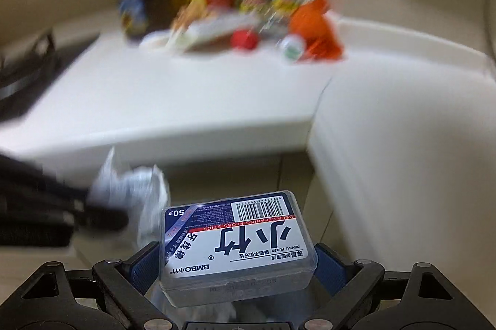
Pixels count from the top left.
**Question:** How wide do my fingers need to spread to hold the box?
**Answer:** 71 mm.

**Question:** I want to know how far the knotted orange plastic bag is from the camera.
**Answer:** 335 mm.

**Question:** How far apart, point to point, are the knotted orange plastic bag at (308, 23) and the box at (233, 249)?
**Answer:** 345 mm.

